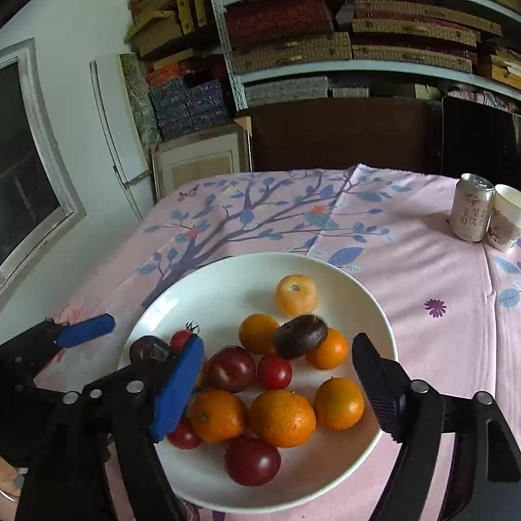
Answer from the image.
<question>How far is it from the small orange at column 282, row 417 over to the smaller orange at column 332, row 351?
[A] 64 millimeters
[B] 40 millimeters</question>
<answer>A</answer>
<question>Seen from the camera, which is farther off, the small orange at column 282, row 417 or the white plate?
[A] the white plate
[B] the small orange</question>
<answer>A</answer>
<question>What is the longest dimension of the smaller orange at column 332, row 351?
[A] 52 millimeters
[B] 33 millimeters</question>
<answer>B</answer>
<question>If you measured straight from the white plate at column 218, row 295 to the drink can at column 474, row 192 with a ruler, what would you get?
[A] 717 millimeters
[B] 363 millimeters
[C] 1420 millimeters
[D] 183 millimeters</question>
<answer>B</answer>
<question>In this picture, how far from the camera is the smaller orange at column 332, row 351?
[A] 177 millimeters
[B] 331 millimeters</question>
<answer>A</answer>
